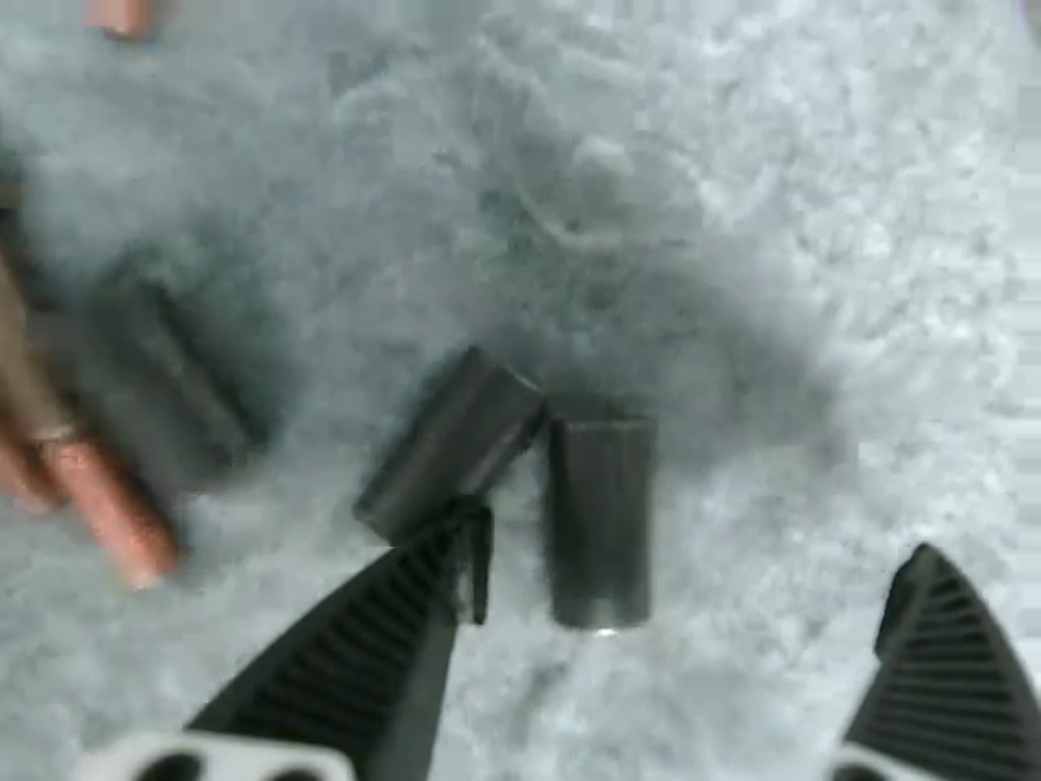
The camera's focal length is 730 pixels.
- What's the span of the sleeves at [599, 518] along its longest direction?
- approximately 3.5cm
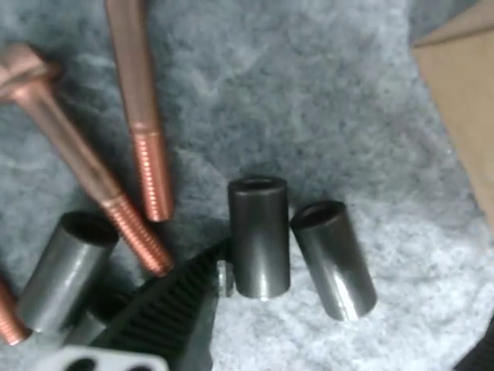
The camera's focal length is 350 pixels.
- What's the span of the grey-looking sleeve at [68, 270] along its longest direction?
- approximately 3.6cm
